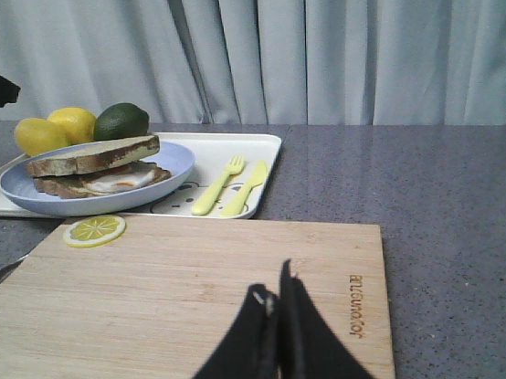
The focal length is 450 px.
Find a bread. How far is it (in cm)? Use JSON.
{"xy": [103, 155], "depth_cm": 47.3}
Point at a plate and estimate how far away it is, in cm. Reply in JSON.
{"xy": [174, 157], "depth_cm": 60.3}
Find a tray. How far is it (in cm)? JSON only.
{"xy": [213, 149], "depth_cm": 68.5}
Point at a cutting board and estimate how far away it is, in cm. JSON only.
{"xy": [93, 333], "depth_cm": 32.9}
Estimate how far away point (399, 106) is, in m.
0.741
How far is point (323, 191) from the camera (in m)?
0.551
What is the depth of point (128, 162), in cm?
49.1
